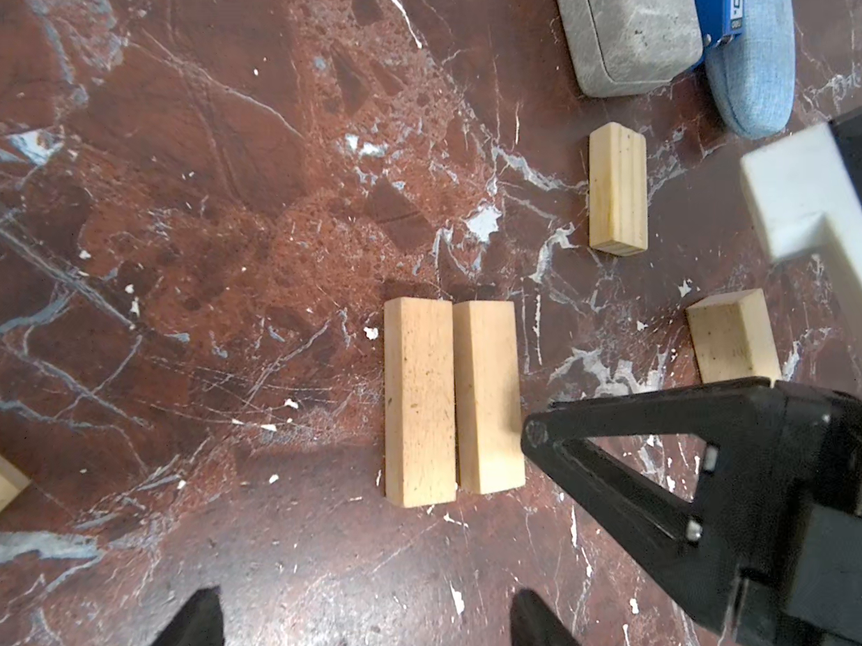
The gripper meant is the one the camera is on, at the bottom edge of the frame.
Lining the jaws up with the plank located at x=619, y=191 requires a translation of 0.132 m right and 0.048 m up.
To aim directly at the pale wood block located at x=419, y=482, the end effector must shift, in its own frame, down.
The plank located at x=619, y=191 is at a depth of 0.244 m.
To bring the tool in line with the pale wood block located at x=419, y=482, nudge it right.
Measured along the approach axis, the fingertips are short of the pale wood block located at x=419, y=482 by 0.078 m.
